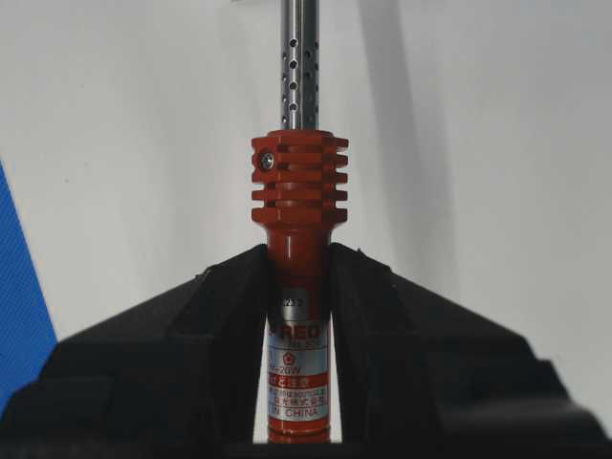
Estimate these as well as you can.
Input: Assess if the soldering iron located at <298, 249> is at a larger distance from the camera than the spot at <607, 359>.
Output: no
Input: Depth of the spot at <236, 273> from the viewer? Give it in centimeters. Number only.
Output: 12.3
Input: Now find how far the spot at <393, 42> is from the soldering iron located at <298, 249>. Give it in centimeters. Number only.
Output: 9.3
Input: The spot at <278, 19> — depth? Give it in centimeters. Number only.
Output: 20.5
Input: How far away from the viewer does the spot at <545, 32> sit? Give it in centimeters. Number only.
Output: 21.1
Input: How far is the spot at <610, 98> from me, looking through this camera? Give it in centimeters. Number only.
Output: 21.9
